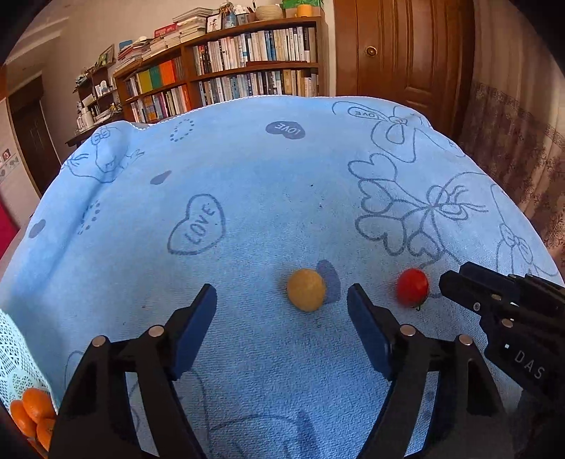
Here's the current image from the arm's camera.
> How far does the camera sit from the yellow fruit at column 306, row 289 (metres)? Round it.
0.13
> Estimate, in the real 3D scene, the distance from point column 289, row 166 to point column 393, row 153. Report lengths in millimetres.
160
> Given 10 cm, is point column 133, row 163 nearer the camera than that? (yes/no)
no
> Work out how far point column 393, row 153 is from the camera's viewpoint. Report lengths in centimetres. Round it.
28
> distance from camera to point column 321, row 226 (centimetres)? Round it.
19
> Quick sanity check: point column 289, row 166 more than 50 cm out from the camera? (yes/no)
no
